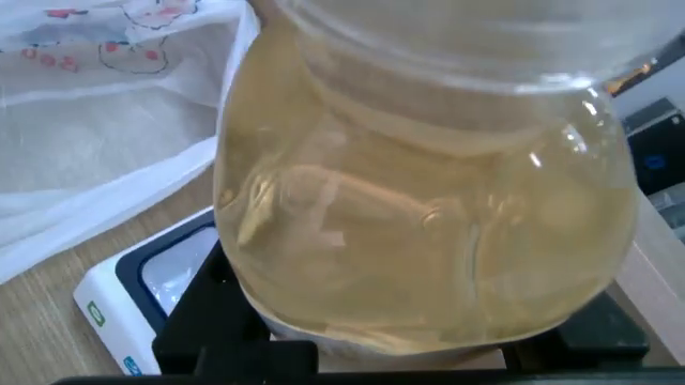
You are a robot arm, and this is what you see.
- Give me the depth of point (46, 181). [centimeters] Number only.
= 27.7
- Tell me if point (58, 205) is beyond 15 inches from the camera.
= No
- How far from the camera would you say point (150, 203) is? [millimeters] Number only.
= 302
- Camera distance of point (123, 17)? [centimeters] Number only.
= 32.6
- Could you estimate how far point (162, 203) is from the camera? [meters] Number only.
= 0.316
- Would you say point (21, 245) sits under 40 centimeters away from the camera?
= Yes
